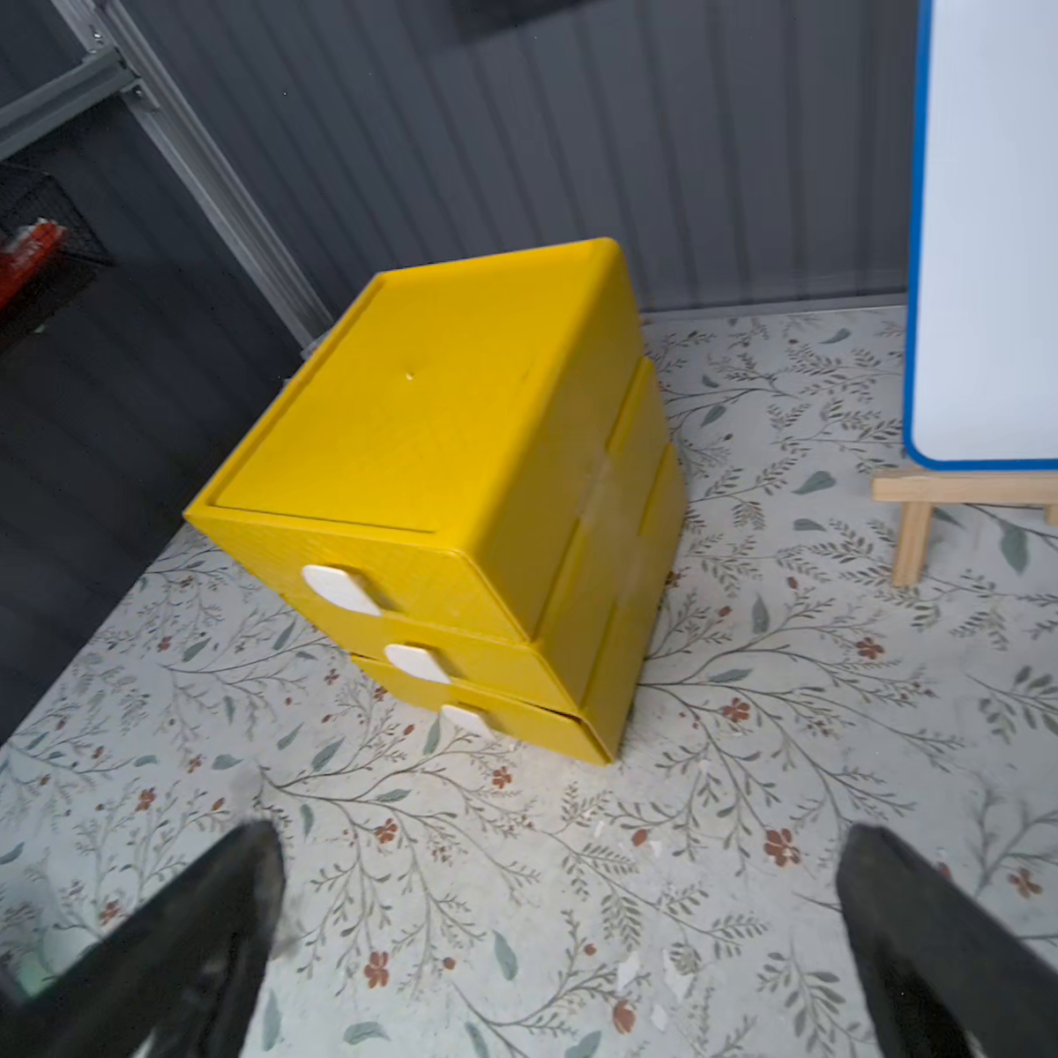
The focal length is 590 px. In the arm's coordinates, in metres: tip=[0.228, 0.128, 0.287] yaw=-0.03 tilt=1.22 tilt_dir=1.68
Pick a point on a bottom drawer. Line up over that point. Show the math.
Bottom drawer: at (588, 740)
Where the gripper would land: (760, 1020)
Gap right in the picture: about -0.071 m
Gap up in the picture: about 0.120 m
Picture right, in the arm's axes = (cos(yaw), sin(yaw)) = (cos(-0.03), sin(-0.03)) = (1.000, -0.030)
Picture up, in the arm's axes = (-sin(yaw), cos(yaw)) = (0.030, 1.000)
Move = gap right * picture right + gap up * picture up = -0.071 * (1.000, -0.030) + 0.120 * (0.030, 1.000) = (-0.067, 0.122) m
New position = tip + move = (0.228, 0.128) + (-0.067, 0.122) = (0.161, 0.250) m
Length of the move = sqrt((-0.067)^2 + 0.122^2) = 0.139 m
Already lined up (within 0.02 m)? 0.139 >= 0.02, so no
